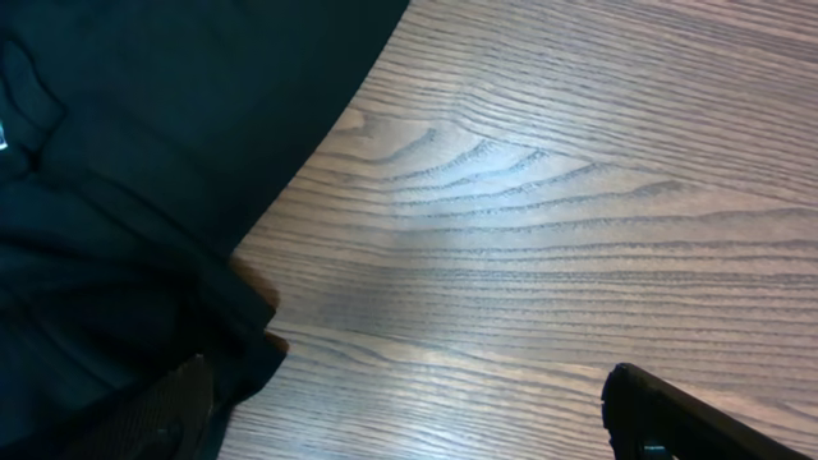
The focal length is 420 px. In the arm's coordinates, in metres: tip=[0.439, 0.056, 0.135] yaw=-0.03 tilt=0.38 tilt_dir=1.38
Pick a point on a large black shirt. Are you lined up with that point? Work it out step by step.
Large black shirt: at (141, 166)
Where the gripper would land: (392, 270)
Gap right in the picture ≈ -0.127 m
Gap up in the picture ≈ 0.054 m
Picture right, in the arm's axes = (cos(yaw), sin(yaw)) = (cos(-0.03), sin(-0.03)) = (1.000, -0.030)
Picture up, in the arm's axes = (-sin(yaw), cos(yaw)) = (0.030, 1.000)
Move = gap right · picture right + gap up · picture up = -0.127 · (1.000, -0.030) + 0.054 · (0.030, 1.000) = (-0.125, 0.058) m
Goal = tip + move = (0.439, 0.056) + (-0.125, 0.058) = (0.314, 0.114) m
Distance to move = √((-0.125)² + 0.058²) = 0.138 m
Lined up (within 0.02 m)? 0.138 ≥ 0.02, so no
